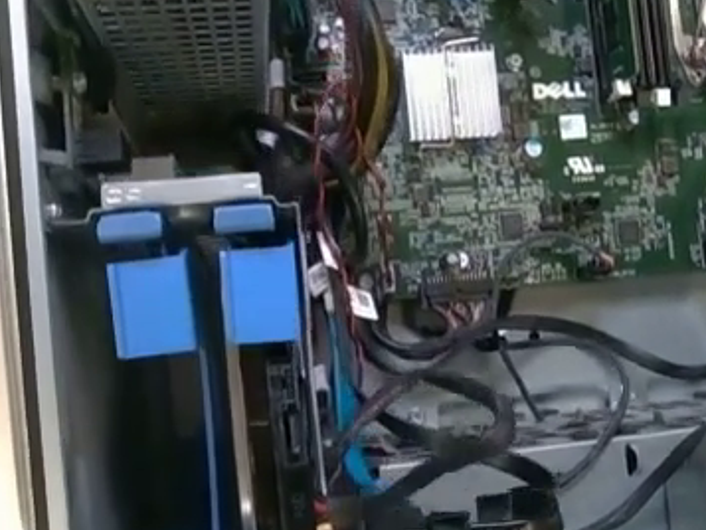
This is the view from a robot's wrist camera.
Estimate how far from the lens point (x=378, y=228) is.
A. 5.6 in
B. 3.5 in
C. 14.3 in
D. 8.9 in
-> C.
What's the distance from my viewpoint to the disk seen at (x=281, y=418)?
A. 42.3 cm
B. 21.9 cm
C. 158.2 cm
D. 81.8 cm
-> B.
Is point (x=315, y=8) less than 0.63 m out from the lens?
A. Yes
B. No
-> A.
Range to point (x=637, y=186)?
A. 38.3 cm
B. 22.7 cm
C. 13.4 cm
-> A.
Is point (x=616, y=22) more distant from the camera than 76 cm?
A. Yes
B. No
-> B.
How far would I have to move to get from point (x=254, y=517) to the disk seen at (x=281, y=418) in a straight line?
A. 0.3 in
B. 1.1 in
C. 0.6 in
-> B.
